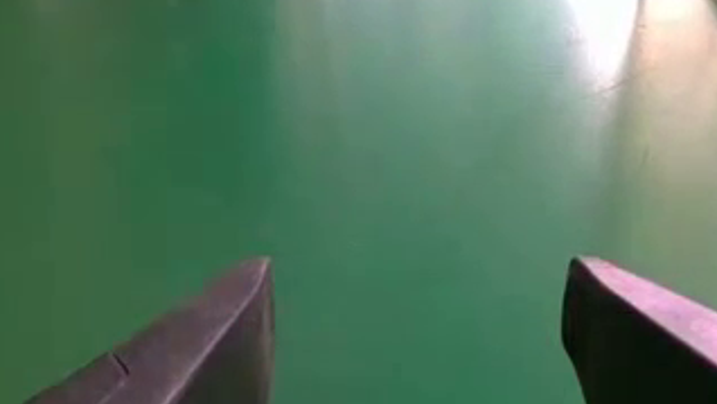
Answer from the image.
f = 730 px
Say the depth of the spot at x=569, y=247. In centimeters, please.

26.3 centimeters

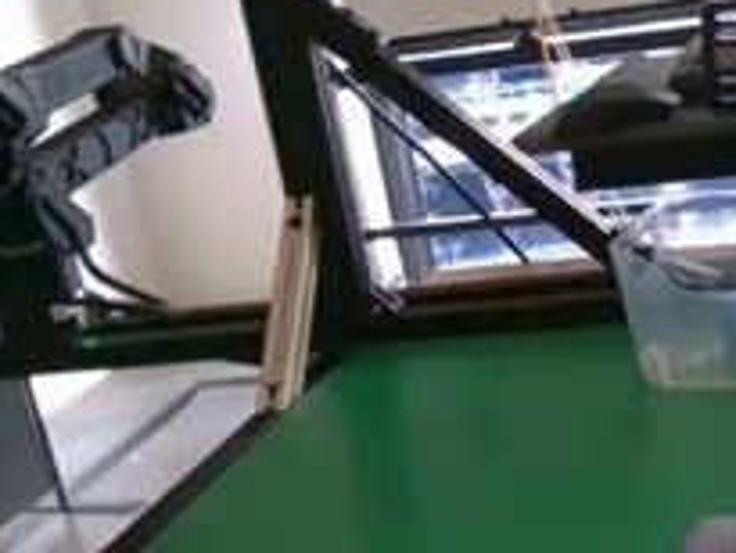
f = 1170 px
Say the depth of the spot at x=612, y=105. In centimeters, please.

117.0 centimeters

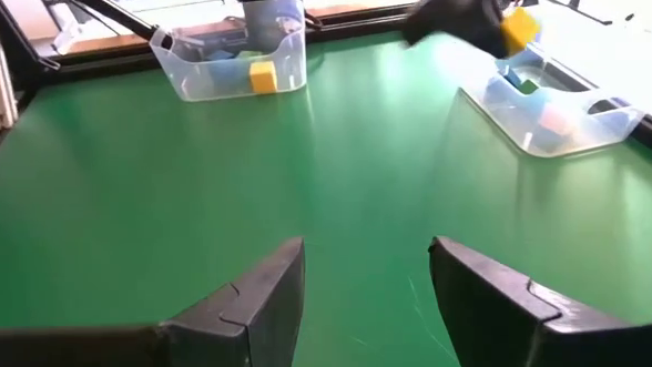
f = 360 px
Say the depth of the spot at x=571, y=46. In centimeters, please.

47.5 centimeters

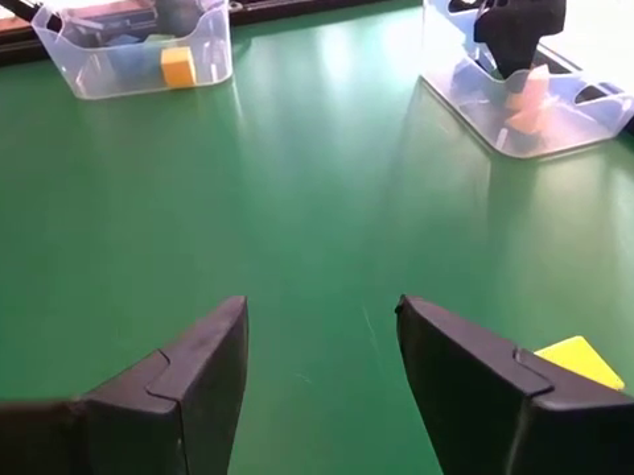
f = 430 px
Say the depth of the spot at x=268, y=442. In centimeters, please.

23.1 centimeters

